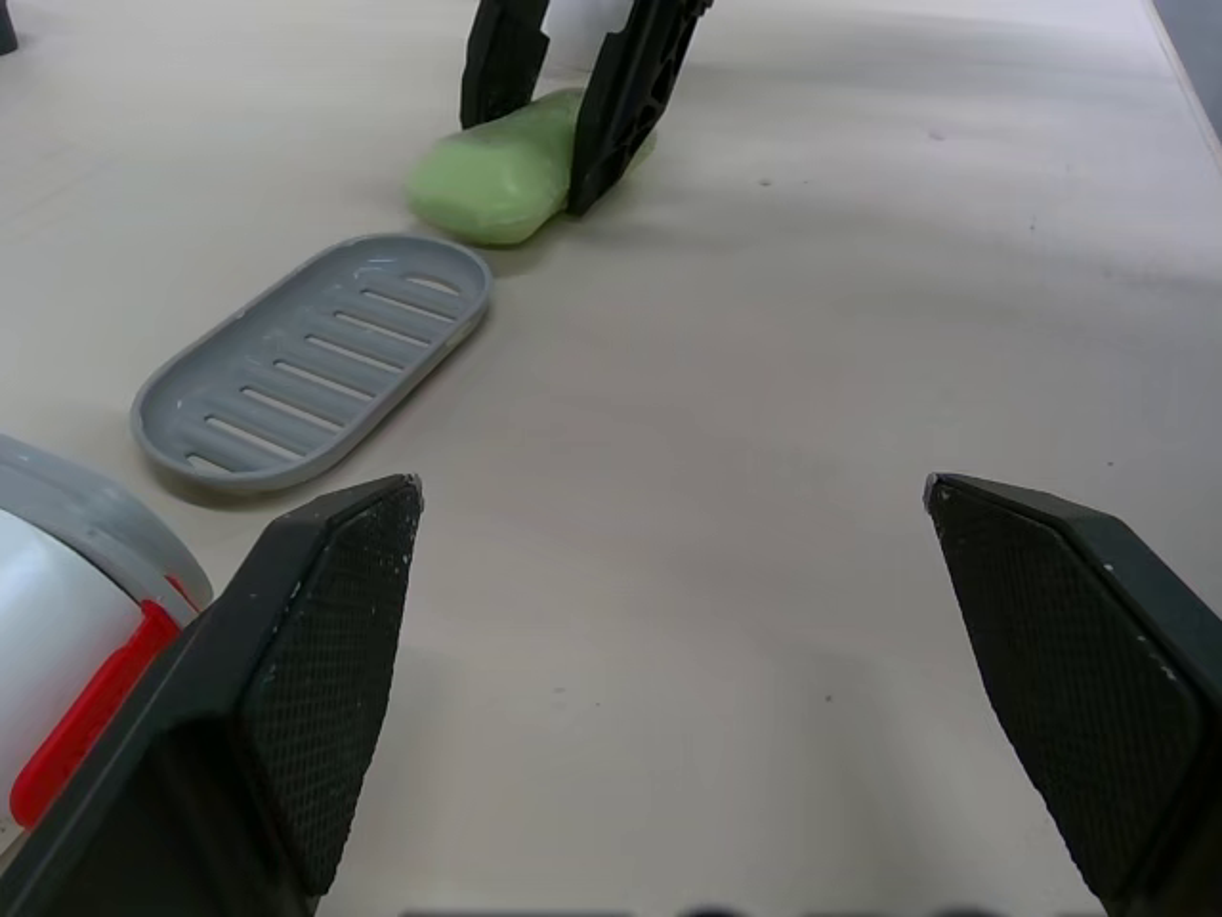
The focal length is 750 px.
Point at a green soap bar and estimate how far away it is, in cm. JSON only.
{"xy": [489, 182], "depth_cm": 22.0}
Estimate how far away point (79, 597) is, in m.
0.096
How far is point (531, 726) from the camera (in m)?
0.117
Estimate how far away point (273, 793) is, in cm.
6.0
